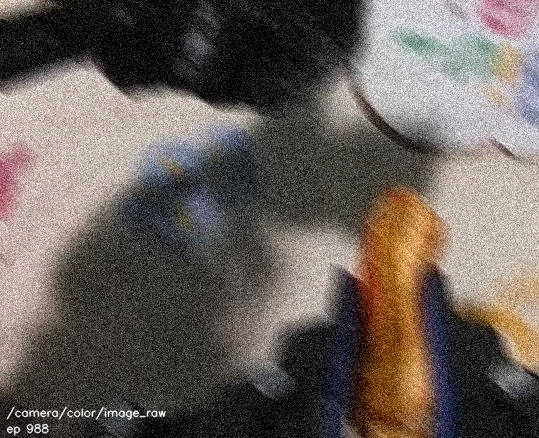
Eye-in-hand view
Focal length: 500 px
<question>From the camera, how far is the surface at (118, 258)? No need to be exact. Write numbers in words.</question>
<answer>ten inches</answer>
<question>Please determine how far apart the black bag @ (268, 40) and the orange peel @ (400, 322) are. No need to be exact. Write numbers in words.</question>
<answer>four inches</answer>
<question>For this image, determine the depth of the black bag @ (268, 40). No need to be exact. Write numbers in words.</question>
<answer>seven inches</answer>
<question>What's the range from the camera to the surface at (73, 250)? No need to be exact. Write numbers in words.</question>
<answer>eleven inches</answer>
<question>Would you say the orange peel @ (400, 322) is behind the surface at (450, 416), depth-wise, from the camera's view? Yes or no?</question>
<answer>yes</answer>
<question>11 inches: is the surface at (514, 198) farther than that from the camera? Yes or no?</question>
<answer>no</answer>
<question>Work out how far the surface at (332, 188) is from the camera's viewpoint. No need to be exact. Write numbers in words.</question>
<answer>nine inches</answer>
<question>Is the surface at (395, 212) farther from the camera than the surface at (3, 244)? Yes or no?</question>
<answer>no</answer>
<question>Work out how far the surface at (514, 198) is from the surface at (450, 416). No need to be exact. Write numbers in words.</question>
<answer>six inches</answer>
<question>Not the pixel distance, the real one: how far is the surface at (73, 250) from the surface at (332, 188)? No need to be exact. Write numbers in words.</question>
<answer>six inches</answer>
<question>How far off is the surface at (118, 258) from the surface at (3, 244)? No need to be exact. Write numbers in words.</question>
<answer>four inches</answer>
